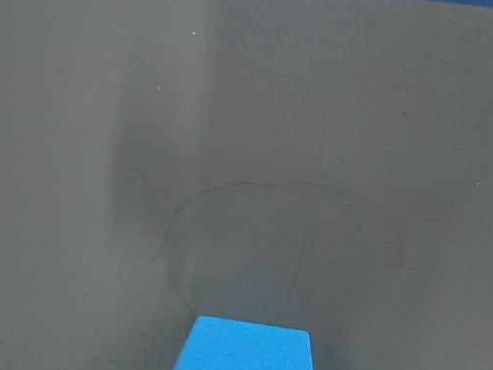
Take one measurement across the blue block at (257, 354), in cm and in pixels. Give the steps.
True size ≈ 5.0 cm
Edge pixels: (180, 354), (310, 354)
Apparent size = 310 − 180 = 130 px
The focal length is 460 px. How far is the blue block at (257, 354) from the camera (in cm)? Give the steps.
Distance = focal length × true size ÷ apparent size = 460 × 5.0 ÷ 130 = 17.7 cm
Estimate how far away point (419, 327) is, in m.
0.201
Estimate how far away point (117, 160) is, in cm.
20.9
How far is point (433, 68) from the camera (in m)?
0.195
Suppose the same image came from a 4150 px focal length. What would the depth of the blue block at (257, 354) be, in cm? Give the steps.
Distance = focal length × true size ÷ apparent size = 4150 × 5.0 ÷ 130 = 159.6 cm
